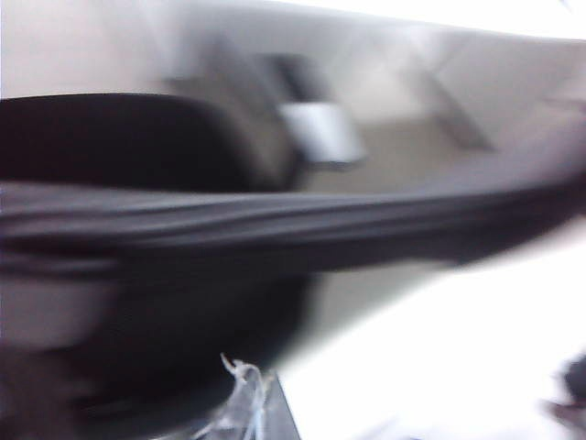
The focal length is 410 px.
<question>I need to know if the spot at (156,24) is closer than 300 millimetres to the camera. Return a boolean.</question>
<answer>false</answer>
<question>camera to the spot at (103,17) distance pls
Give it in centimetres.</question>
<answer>43 centimetres</answer>
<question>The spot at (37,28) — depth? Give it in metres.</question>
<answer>0.41 metres</answer>
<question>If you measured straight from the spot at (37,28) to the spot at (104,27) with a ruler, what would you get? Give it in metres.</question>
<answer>0.06 metres</answer>
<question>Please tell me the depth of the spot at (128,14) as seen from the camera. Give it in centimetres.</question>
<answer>44 centimetres</answer>
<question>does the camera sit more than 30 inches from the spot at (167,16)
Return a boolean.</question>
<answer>false</answer>
